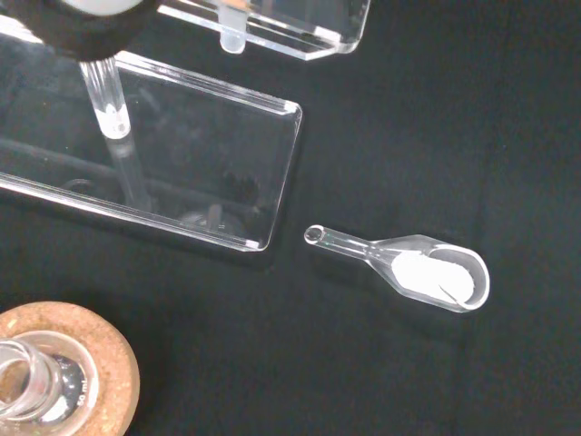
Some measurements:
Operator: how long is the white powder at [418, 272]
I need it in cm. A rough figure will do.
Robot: 5 centimeters
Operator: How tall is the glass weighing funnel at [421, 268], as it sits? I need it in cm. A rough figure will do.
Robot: 2 centimeters
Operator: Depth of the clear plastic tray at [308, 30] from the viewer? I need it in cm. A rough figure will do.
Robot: 15 centimeters
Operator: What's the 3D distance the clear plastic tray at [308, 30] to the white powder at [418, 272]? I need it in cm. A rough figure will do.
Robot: 20 centimeters
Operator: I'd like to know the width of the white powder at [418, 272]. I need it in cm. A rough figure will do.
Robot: 2 centimeters
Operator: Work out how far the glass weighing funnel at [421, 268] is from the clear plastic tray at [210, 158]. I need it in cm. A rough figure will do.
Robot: 14 centimeters
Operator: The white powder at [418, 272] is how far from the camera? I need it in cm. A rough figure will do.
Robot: 31 centimeters
